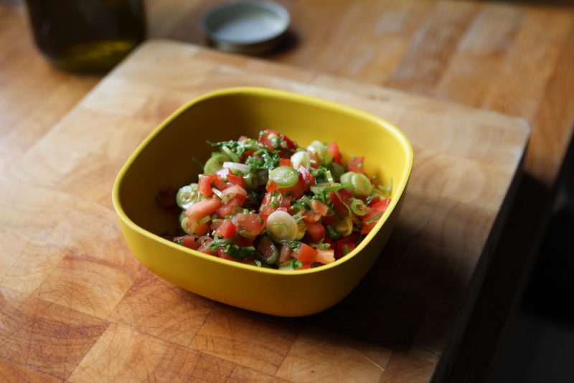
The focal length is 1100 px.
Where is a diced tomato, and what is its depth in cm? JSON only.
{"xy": [280, 138], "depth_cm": 55.6}
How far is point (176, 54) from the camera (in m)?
0.69
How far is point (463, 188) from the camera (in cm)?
59.2
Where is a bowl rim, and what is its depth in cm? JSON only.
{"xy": [282, 97], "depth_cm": 58.4}
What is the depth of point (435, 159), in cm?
61.1
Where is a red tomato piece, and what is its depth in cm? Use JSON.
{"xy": [202, 209], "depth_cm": 52.1}
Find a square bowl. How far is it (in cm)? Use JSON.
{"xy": [248, 122], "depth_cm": 59.6}
